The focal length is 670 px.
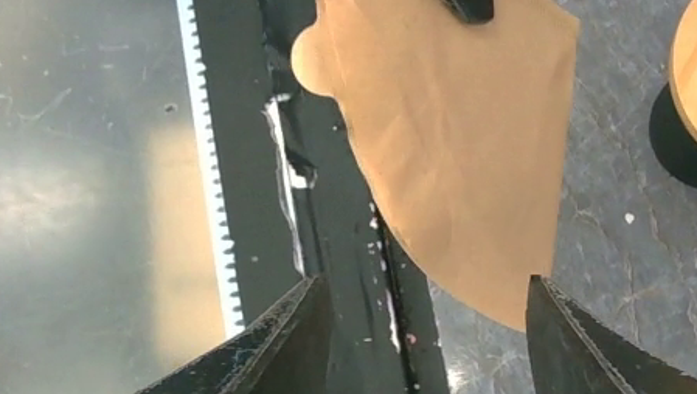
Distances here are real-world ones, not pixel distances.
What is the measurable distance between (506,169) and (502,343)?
283 mm

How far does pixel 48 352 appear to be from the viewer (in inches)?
21.58

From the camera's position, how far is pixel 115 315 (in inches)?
21.17

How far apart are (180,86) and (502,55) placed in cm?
38.4

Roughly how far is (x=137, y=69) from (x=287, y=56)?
124 mm

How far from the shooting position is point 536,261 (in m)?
0.23

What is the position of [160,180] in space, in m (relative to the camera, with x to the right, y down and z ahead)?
(-0.143, -0.012, 0.542)

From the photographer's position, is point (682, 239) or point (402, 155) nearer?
point (402, 155)

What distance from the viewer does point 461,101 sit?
0.652 feet

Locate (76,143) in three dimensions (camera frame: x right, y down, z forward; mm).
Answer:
(-213, -42, 564)

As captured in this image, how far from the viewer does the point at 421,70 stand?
7.43 inches

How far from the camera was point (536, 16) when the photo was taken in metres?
0.22

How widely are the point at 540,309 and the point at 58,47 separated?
1.801ft

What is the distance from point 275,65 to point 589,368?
1.527 ft

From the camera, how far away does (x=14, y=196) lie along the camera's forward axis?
57.2 cm

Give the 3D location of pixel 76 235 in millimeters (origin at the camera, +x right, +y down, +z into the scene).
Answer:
(-210, 30, 554)

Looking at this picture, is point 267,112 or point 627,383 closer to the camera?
point 627,383

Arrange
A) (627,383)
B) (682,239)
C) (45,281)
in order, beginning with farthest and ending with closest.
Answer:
1. (45,281)
2. (682,239)
3. (627,383)

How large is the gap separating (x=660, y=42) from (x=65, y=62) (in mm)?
465

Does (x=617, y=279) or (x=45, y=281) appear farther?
(x=45, y=281)

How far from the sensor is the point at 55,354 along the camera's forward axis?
21.52 inches

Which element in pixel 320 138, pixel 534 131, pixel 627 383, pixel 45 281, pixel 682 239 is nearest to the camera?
pixel 627 383

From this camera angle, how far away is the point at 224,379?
9.1cm
